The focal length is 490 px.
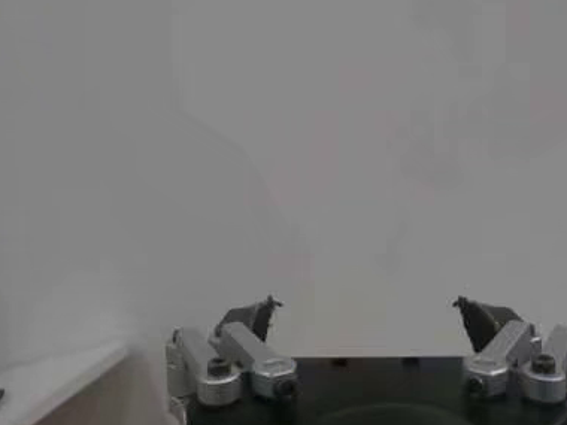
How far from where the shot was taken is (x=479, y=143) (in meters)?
0.55

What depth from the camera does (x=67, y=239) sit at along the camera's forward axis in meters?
0.69

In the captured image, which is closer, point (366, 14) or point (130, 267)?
point (366, 14)

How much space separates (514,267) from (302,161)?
0.942 ft

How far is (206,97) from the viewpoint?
615 millimetres

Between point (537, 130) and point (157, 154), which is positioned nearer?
point (537, 130)

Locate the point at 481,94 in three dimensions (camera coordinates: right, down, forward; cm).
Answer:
(22.9, -13.6, 54.2)

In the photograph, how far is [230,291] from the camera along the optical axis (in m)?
0.66

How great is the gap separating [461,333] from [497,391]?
1.581 feet

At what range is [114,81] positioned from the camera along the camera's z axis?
63.5 centimetres

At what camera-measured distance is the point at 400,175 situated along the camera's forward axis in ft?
1.90

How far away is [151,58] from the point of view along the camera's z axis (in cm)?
62.0

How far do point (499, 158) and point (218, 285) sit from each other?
386 mm

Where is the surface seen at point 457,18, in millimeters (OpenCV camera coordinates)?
(199, -222, 534)

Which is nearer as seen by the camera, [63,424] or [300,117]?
[300,117]

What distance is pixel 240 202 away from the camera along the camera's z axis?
24.81 inches

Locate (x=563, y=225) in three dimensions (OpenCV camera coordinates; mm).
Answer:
(329, 16, 543)

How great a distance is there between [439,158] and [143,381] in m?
0.50

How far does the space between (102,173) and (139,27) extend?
0.19 metres

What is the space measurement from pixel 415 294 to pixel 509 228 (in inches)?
5.48

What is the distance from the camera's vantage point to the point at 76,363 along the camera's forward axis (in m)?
0.67
